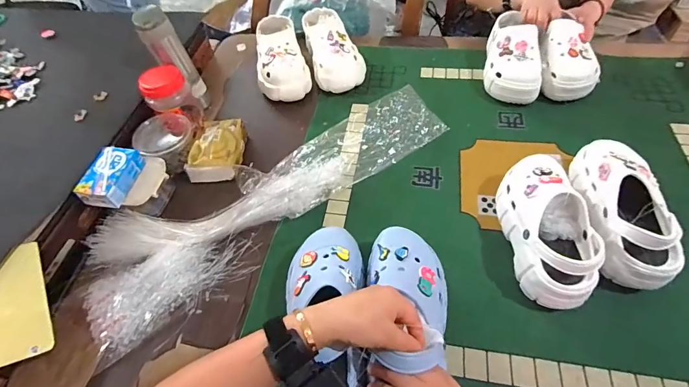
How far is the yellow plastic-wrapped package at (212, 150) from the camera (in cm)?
76.4
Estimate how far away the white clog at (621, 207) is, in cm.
57.8
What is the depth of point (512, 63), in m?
0.785
